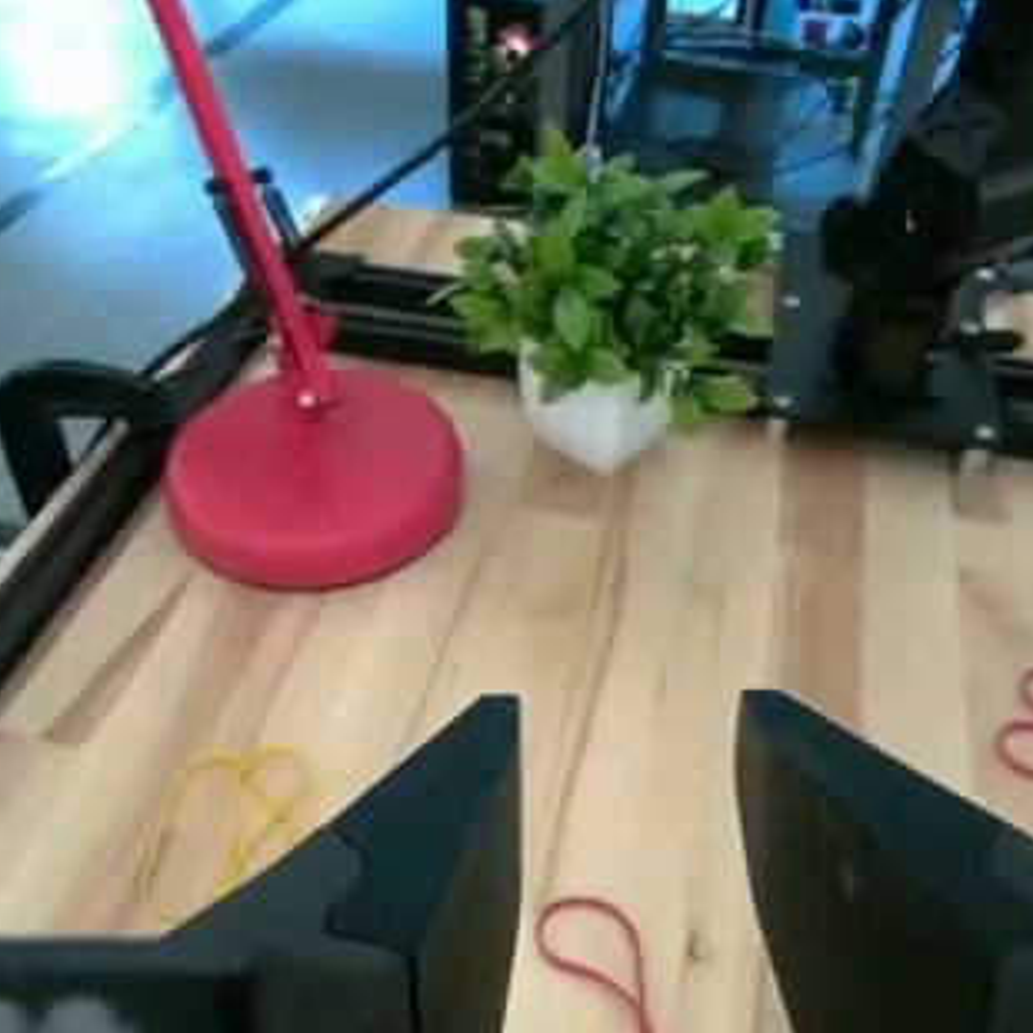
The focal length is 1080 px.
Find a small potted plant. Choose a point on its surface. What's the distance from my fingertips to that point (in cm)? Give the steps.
Where the fingertips would meet: at (640, 742), depth ≈ 11.0 cm
Small potted plant: at (604, 288), depth ≈ 47.7 cm
Ahead = object depth - fingertip depth = 47.7 - 11.0 = 36.7 cm
Right of the fingertips ≈ 1.8 cm
Down from the fingertips ≈ -13.6 cm
Straight-line distance = √(ahead² + right² + down²) = √(36.7² + 1.8² + (-13.6)²) = 39.2 cm
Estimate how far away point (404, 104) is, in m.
3.12
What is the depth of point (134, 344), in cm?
221.3
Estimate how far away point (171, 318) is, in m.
2.29
